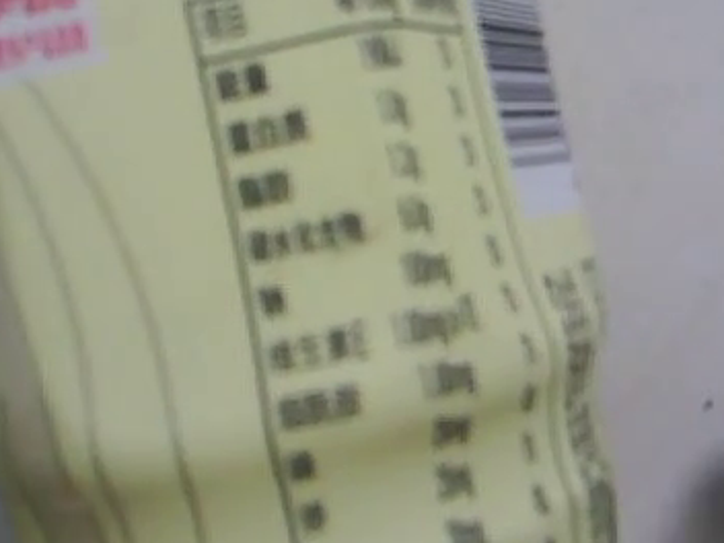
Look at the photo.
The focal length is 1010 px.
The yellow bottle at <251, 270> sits 5.6 centimetres from the gripper's fingertips.
